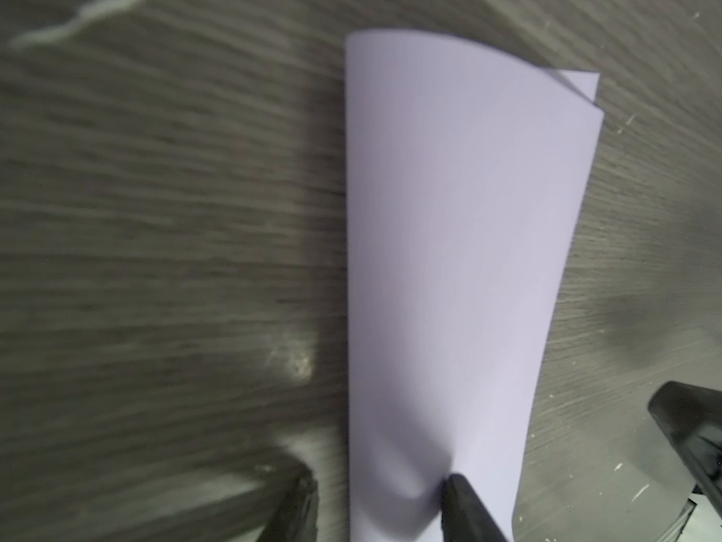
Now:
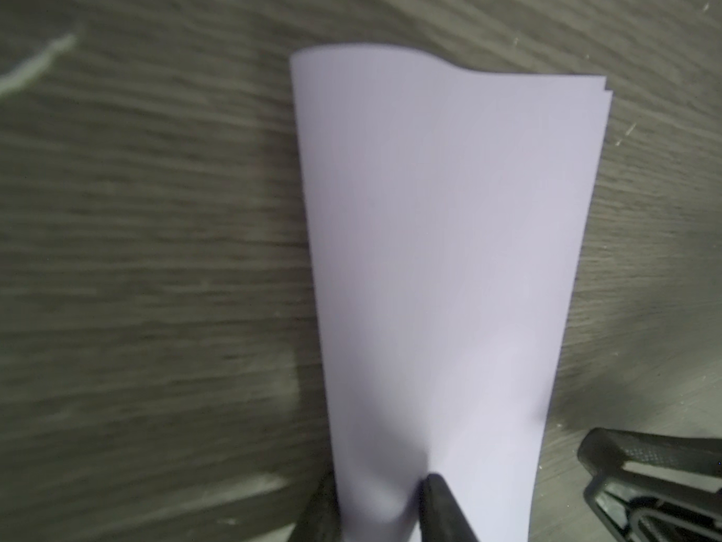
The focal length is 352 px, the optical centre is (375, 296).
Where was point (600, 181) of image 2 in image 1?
[602, 166]
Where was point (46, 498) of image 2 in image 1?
[103, 431]
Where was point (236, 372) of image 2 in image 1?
[286, 317]
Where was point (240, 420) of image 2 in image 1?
[285, 365]
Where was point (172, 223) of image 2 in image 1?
[246, 161]
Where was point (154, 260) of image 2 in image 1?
[226, 196]
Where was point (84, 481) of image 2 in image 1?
[140, 416]
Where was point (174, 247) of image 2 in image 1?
[245, 185]
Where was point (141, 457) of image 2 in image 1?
[194, 396]
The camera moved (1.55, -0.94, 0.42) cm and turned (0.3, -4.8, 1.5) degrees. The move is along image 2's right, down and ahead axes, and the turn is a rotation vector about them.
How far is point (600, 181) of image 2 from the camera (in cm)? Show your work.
Same point in image 1: (602, 166)
Lens distortion: small, but non-square pixels can throw off triangulation
Depth ~ 10.0 cm
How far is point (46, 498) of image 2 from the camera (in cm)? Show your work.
Same point in image 1: (103, 431)
Lens distortion: small, but non-square pixels can throw off triangulation
Depth ~ 6.1 cm
